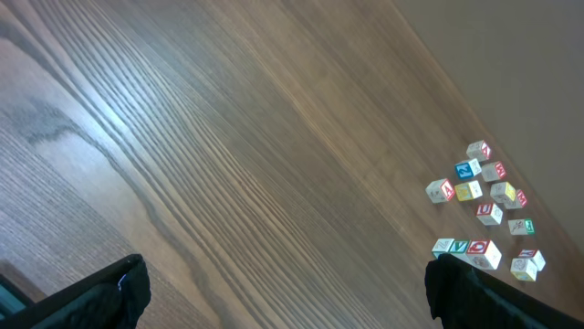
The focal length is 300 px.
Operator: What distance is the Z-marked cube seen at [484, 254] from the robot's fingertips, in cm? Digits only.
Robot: 42.8
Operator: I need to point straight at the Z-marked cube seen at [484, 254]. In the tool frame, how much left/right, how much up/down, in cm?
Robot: 26.9 right; 22.3 down
